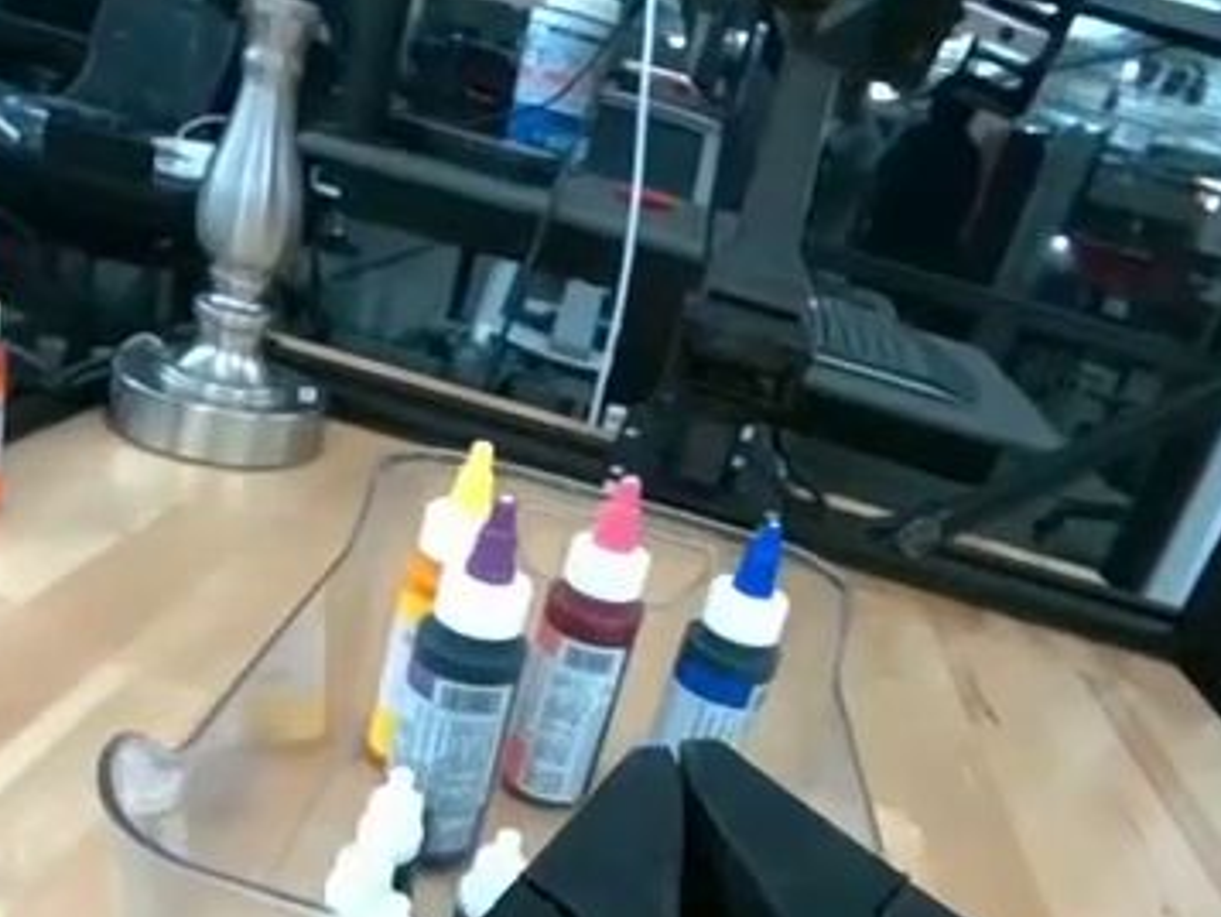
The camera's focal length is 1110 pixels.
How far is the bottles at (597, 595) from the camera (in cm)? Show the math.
Physical span ~ 12.3 cm
Endpoints: (536, 801), (633, 477)
Span in the image = sqrt((633 - 536)**2 + (801 - 477)**2) = 338 px
Depth = focal length * physical span / span in the image = 1110 * 12.3 / 338 = 40.4 cm
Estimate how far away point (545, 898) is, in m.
0.071
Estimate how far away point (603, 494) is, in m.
0.744
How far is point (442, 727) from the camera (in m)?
0.342
